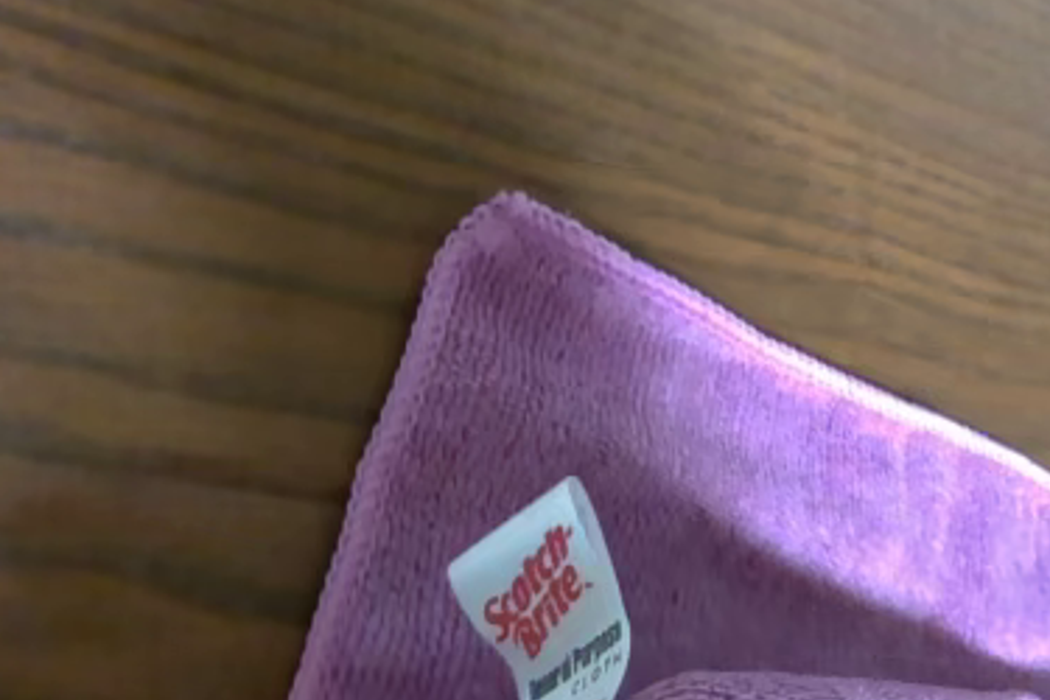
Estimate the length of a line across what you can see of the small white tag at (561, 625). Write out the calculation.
True size: about 2.4 cm
Opposite edges: (479, 636), (626, 618)
Apparent size = sqrt((626 - 479)^2 + (636 - 618)^2) = 148 px
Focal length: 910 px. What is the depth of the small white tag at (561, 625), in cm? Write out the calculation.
Depth = focal length * true size / apparent size = 910 * 2.4 / 148 = 14.8 cm
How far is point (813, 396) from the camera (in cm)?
18.5
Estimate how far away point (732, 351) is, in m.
0.173
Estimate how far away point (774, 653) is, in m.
0.174
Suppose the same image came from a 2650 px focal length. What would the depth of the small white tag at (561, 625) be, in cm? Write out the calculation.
Depth = focal length * true size / apparent size = 2650 * 2.4 / 148 = 43.0 cm
